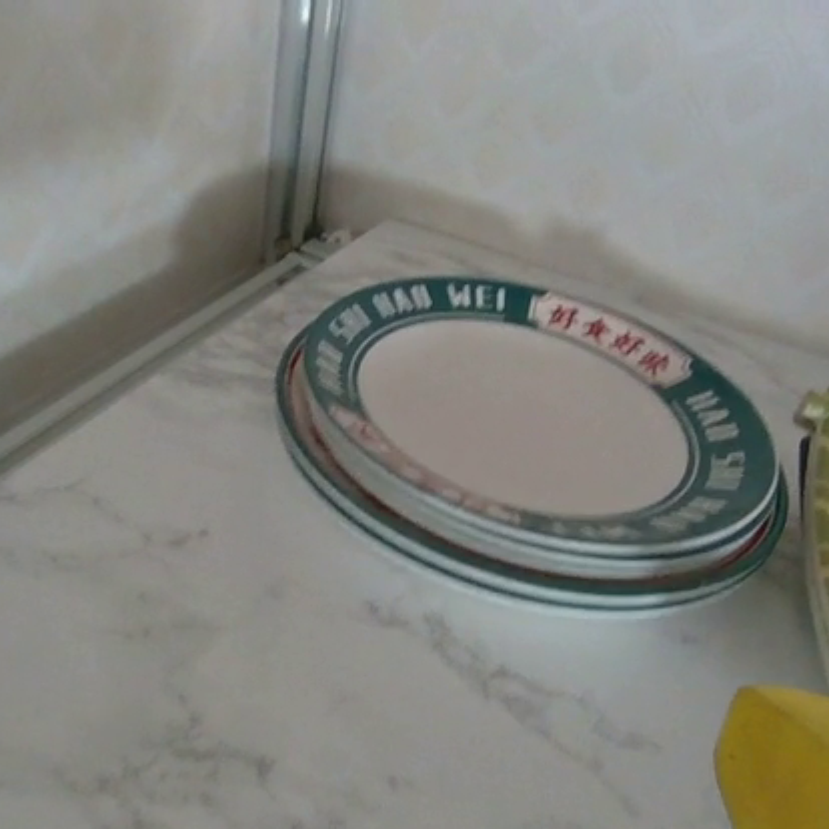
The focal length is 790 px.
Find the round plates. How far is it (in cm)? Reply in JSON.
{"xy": [541, 431], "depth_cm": 30.8}
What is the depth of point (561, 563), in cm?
23.8
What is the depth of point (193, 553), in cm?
27.2
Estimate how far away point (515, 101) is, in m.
0.46
